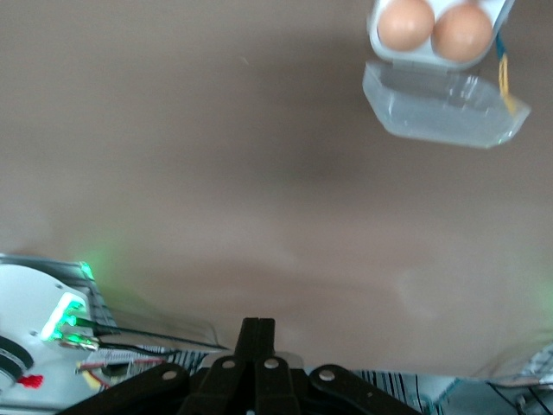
Would you say the spot at <304, 327> is behind the spot at <79, 257>, depth-wise, from the camera's view? Write 1 for yes and 0 for no.
1
Please report the distance between the lens and the spot at <110, 202>. A rough figure will do.
0.46 metres
Tell me how far into the scene the spot at <537, 48> sits, measured from the camera. A rough figure will do.
0.31 metres
How much distance separates the camera from the spot at <118, 67>? A rough figure will do.
0.34 metres
Depth check: which is nearer the camera, the spot at <287, 193> or the spot at <355, 87>?
The spot at <355, 87>
Give me the direct distance from the spot at <118, 67> to the spot at <304, 327>. A rough figure will do.
0.52 metres
What is the direct line distance between the spot at <79, 257> and the spot at <537, 48>? A rough figure will do.
0.65 metres
